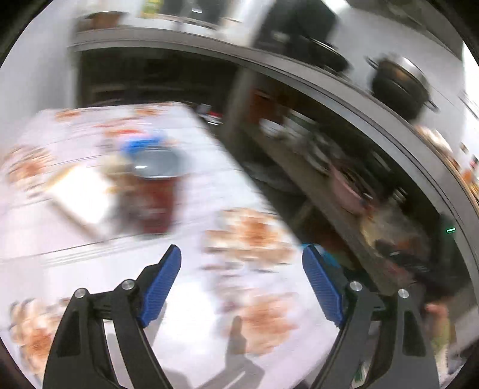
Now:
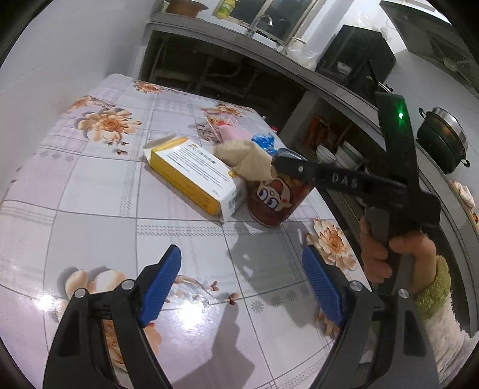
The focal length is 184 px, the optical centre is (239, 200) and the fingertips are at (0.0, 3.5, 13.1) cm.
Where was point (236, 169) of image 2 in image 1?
[118, 183]
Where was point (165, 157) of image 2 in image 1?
[55, 191]
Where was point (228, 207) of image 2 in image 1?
[106, 226]
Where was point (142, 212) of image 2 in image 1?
[43, 247]
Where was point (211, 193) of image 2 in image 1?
[85, 217]
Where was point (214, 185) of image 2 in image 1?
[91, 207]
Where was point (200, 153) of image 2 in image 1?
[85, 177]
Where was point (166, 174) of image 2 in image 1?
[60, 206]
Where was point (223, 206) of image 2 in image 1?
[101, 226]
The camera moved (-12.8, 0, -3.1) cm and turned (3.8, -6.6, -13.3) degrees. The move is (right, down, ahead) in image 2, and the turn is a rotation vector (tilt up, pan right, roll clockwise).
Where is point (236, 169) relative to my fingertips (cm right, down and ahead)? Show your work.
In image 1: (118, 183)
Lens distortion: too large to triangulate
Depth by eye ~ 24.6 cm
Right of the camera = (x - centre x) * depth / focal length = (236 - 239) * 24.6 / 184 = -0.4 cm
Down from the camera = (y - centre y) * depth / focal length = (169 - 200) * 24.6 / 184 = -4.1 cm
From the fingertips = (right, down, depth) - fingertips = (-0.4, -4.1, 24.6) - (0.0, 3.5, 13.1) = (-0.4, -7.6, 11.5) cm
Between the fingers? no
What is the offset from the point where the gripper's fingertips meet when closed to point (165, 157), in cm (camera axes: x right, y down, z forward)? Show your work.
In image 1: (55, 191)
Lens distortion: too large to triangulate
Depth by eye ~ 21.2 cm
Right of the camera ~ -9.1 cm
Down from the camera ~ -5.4 cm
From the fingertips = (right, down, depth) - fingertips = (-9.1, -5.4, 21.2) - (0.0, 3.5, 13.1) = (-9.1, -8.9, 8.1) cm
Between the fingers? no
